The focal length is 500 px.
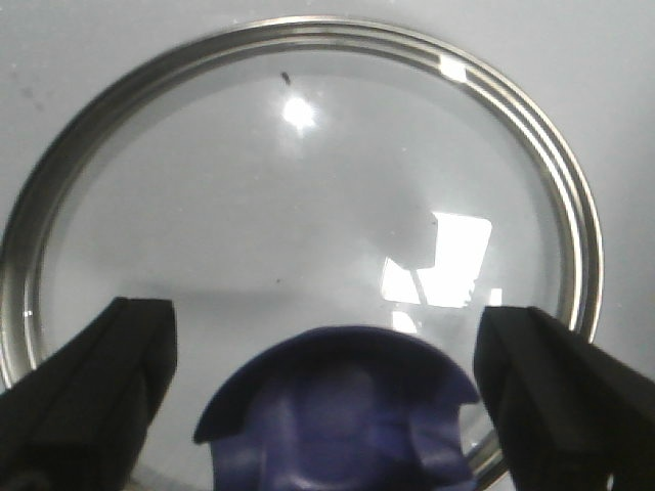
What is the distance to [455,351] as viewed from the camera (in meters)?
0.17

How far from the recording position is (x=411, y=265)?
15.5cm

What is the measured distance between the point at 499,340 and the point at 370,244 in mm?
61

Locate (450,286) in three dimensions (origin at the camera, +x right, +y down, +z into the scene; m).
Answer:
(0.039, 0.020, 0.159)

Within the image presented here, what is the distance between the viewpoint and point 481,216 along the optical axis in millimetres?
153

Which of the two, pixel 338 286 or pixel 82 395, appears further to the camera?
pixel 338 286

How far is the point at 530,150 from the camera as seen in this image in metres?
0.15

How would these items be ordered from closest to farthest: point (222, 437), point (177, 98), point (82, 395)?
point (82, 395), point (222, 437), point (177, 98)

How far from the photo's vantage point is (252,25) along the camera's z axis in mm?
126

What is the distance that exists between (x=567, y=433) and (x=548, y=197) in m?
0.10

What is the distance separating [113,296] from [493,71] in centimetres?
12.3

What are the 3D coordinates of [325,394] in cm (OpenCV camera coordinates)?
(-0.1, 3.4, 9.9)

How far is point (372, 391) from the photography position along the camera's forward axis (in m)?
0.10

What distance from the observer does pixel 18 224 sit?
0.13 metres

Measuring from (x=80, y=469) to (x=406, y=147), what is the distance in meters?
0.11

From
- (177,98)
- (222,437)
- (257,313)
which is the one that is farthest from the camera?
(257,313)

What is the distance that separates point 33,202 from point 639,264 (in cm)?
18.3

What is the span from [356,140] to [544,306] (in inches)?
3.34

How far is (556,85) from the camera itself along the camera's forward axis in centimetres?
14.5

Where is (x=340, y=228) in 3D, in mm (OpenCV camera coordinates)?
(3, 2, 148)

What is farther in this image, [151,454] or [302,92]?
[151,454]

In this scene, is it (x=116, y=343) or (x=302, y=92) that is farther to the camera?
(x=302, y=92)

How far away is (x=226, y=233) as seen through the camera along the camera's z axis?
14.3 cm
